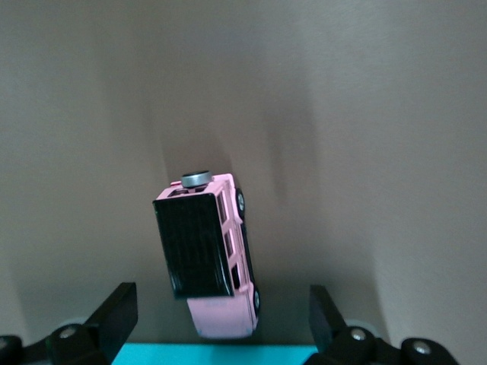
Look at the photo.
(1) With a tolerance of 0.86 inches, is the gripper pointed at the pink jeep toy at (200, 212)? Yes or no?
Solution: No
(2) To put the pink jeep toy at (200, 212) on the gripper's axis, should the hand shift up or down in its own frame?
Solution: Up
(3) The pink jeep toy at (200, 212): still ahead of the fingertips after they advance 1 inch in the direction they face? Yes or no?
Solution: No
